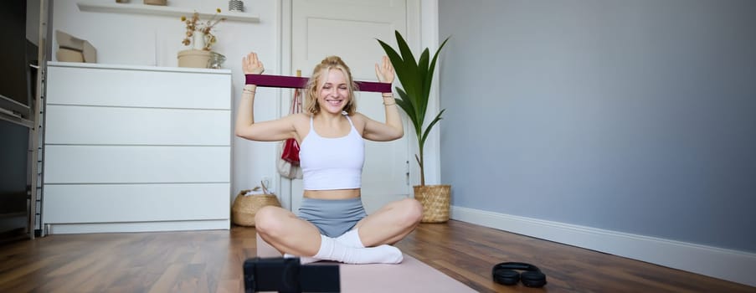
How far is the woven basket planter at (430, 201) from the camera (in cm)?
339.8
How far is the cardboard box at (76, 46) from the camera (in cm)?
308.6
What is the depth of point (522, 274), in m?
1.470
